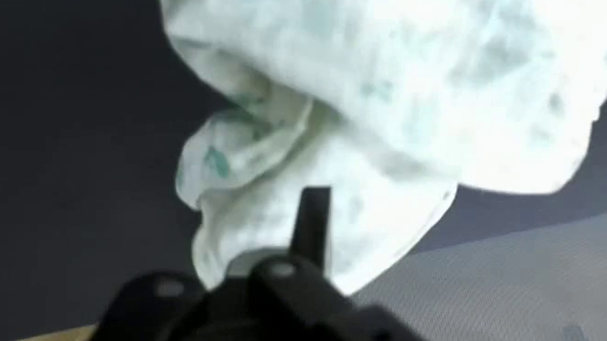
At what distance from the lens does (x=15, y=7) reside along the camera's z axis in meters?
0.373

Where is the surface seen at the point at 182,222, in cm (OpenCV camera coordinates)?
(-8.3, 3.6, 47.4)

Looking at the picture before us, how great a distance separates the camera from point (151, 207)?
0.464 m

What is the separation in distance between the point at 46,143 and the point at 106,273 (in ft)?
0.376

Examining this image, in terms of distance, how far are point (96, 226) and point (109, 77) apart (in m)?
0.116

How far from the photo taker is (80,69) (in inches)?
15.71

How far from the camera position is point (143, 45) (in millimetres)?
393

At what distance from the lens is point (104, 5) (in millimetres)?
377

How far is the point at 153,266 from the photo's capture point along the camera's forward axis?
496 mm

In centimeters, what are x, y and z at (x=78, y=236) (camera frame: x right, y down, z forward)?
(-15.1, 4.4, 47.2)

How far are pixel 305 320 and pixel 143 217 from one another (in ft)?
1.256

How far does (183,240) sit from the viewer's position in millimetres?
484

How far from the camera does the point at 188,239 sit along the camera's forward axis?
483 mm

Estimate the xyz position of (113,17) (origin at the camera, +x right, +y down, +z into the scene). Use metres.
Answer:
(-0.105, -0.085, 0.382)

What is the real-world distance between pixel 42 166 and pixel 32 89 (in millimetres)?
56

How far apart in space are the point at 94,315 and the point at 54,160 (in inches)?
5.59

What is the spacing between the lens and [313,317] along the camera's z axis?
0.101m

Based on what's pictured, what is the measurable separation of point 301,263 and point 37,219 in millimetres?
379
